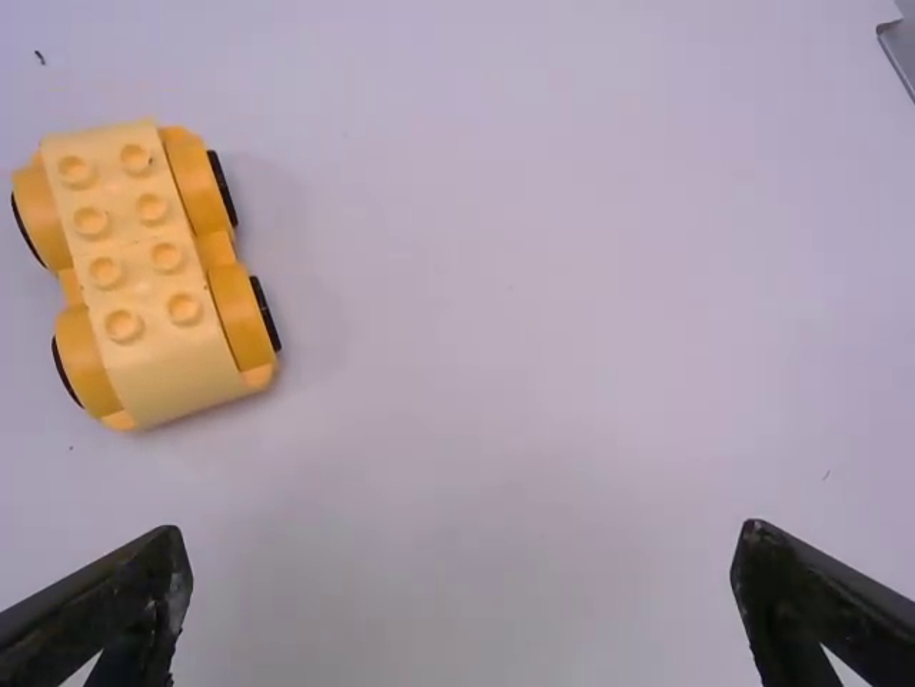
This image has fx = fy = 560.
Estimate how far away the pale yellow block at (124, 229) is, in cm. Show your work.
Actual span: about 8.7 cm
Edges: (89, 130), (188, 412)
Span in pixels = sqrt((188 - 89)^2 + (412 - 130)^2) = 299 px
Depth = focal length * actual span / span in pixels = 560 * 8.7 / 299 = 16.3 cm
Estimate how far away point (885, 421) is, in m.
0.26
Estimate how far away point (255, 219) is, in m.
0.21
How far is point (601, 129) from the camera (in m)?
0.26
